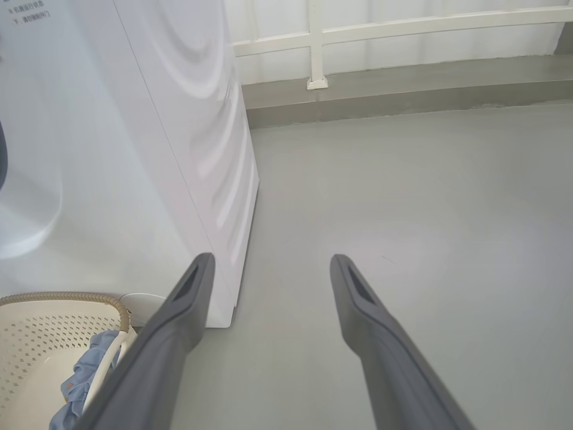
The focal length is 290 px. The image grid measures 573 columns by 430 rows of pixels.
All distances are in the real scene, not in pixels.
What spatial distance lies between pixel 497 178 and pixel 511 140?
0.602ft

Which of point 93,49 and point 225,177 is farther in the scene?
point 225,177

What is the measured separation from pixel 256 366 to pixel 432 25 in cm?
112.0

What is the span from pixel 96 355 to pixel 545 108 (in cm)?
124.1

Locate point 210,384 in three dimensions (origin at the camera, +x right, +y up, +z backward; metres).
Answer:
(-0.115, -0.257, -0.415)

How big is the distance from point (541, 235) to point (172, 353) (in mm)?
709

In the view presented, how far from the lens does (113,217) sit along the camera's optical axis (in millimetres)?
295

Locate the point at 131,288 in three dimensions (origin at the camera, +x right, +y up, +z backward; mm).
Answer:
(-220, -104, -393)

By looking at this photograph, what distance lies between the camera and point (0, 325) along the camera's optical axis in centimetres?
42.0

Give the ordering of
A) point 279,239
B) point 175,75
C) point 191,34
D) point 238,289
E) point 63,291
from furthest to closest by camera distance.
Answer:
point 279,239, point 238,289, point 63,291, point 191,34, point 175,75

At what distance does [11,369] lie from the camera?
17.01 inches

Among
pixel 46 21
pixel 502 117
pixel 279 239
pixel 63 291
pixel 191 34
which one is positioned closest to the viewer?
pixel 46 21

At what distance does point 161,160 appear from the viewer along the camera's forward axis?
0.925 ft

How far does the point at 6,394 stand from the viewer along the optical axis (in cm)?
41.4

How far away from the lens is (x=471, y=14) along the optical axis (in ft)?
3.190

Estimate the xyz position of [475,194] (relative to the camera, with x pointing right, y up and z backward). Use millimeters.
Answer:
(408, 42, -666)

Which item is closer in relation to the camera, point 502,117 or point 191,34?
point 191,34

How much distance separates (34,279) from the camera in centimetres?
39.0

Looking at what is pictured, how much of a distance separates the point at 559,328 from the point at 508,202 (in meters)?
0.285

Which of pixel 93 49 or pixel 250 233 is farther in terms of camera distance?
pixel 250 233

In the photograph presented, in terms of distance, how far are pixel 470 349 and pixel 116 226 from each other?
0.502 meters

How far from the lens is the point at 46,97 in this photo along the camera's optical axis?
8.58 inches

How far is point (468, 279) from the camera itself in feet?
1.688
